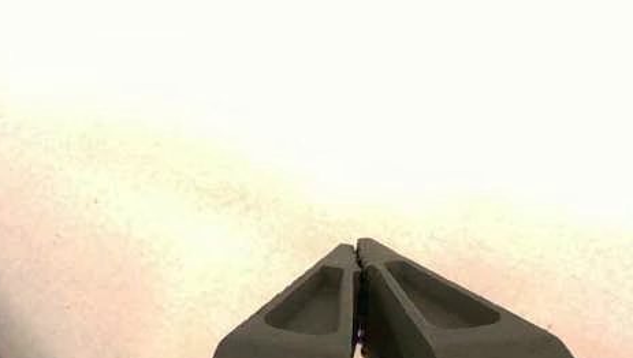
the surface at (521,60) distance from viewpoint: 0.298 m.
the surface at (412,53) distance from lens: 0.303 m.
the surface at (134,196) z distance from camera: 0.295 m.
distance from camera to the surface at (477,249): 0.279 m.
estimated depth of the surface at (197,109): 0.303 m.
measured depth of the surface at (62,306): 0.286 m.
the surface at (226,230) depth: 0.288 m.
